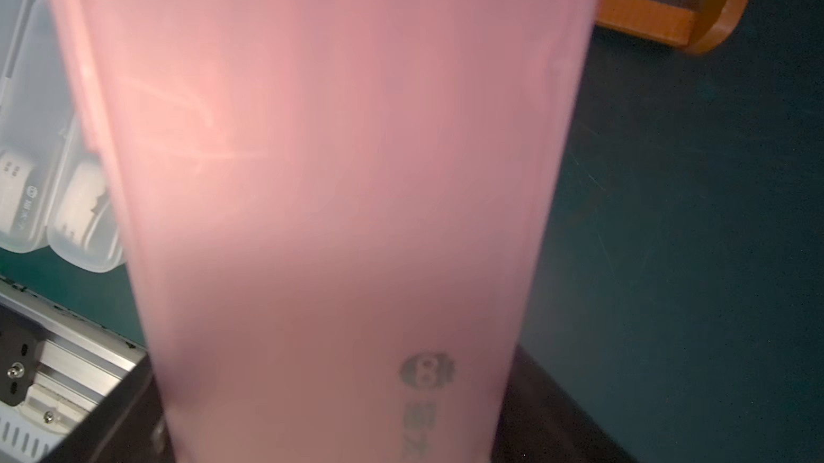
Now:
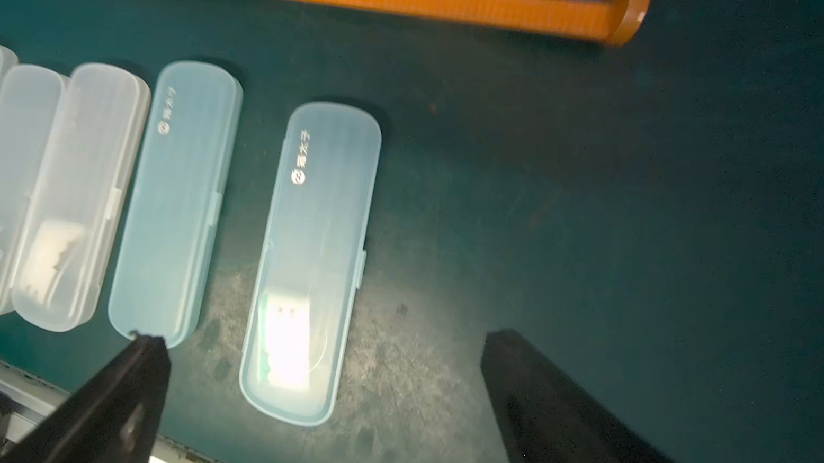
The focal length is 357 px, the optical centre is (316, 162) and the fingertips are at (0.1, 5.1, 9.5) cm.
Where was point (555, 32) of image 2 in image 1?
[635, 31]
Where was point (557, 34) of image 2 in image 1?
[636, 33]
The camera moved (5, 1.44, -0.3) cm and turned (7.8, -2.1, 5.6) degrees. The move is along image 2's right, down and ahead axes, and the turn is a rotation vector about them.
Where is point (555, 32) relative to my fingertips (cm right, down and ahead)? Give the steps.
In image 1: (635, 31)
Lens distortion: small
Without the rotation = (635, 31) rotated by (-7.8, 2.1, -5.6) degrees = (632, 50)
Parallax in x = 632 - 555 = 77 px
Pixels from centre = 632 - 316 = 316 px
Depth = (focal length * move right - pixels from centre * move ahead) / parallax = (357 * 5 - 316 * (-0.3)) / 77 = (1785 - (-94.8)) / 77 = 1879.8 / 77 = 24.4 cm
Right of the camera: about 16.4 cm
Down from the camera: about -8.3 cm
Offset = (right, down, depth) - fingertips = (16.4, -8.3, 24.4) - (0.1, 5.1, 9.5) = (16.3, -13.4, 14.9) cm
Is that point where the fingertips would close? no
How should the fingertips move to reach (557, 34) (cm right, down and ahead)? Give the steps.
In image 1: (636, 33)
Lens distortion: small
Without the rotation = (636, 33) rotated by (-7.8, 2.1, -5.6) degrees = (633, 52)
Parallax in x = 633 - 557 = 76 px
Pixels from centre = 633 - 316 = 317 px
Depth = (focal length * move right - pixels from centre * move ahead) / parallax = (357 * 5 - 317 * (-0.3)) / 76 = (1785 - (-95.1)) / 76 = 1880.1 / 76 = 24.7 cm
Right of the camera: about 16.7 cm
Down from the camera: about -8.3 cm
Offset = (right, down, depth) - fingertips = (16.7, -8.3, 24.7) - (0.1, 5.1, 9.5) = (16.6, -13.4, 15.2) cm
Is that point where the fingertips would close? no
